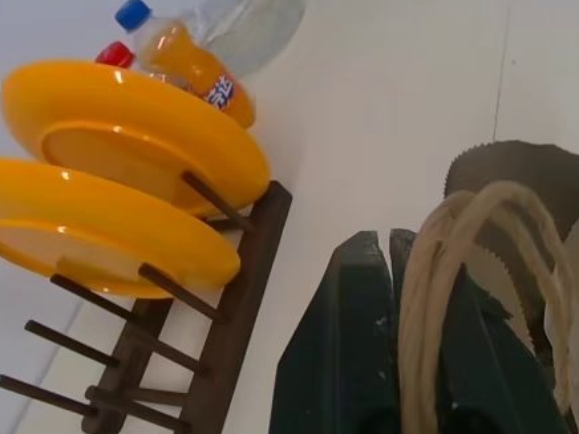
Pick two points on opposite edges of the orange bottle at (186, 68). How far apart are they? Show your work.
Real span: about 14.9 cm
Edges: (123, 5), (245, 127)
Span in the image = sqrt((245 - 123)^2 + (127 - 5)^2) = 173 px
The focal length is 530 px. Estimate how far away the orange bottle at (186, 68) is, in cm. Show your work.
Distance from the camera = focal length * real span / span in the image = 530 * 14.9 / 173 = 45.6 cm
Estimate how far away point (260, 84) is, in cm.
55.9
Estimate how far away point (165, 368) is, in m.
0.39
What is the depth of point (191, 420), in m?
0.33
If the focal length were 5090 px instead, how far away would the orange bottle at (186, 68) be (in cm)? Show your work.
Distance from the camera = focal length * real span / span in the image = 5090 * 14.9 / 173 = 438.4 cm
